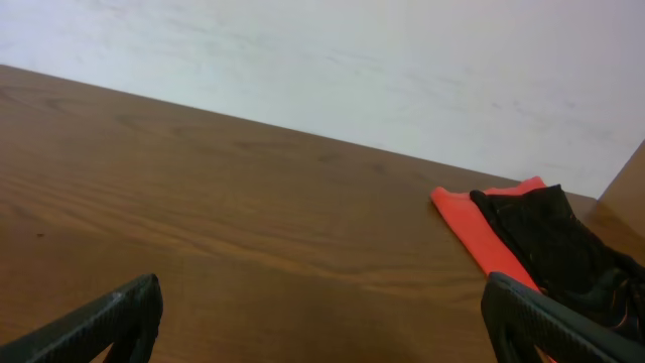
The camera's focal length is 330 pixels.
Compute the distance from the fingertips to the coral-red garment at [496, 258]. Give it in meters.
=> 0.379m
How far across, left or right, is the black garment at [583, 273] from the jaws (meters)?
=> 0.307m to the right
Distance from the jaw tips to the black garment at [583, 273] along the approach axis (meters)?
=> 0.230m
